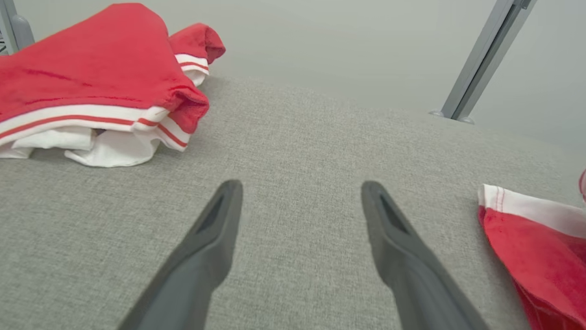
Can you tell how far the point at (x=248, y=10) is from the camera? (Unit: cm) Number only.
62.7

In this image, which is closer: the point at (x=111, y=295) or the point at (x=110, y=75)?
point at (x=111, y=295)

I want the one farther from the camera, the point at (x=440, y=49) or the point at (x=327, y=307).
point at (x=440, y=49)

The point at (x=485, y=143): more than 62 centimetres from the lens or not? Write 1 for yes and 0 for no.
0

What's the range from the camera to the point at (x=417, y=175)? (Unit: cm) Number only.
26.8

